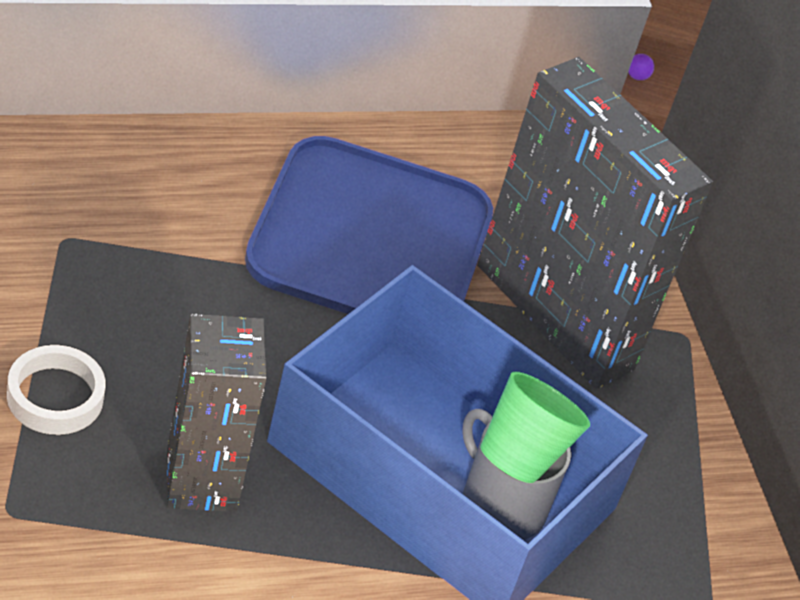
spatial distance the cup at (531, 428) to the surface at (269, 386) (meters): 0.32
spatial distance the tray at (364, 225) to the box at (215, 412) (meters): 0.47
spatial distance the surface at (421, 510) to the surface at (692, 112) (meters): 0.77
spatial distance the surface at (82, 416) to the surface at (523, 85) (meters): 0.74
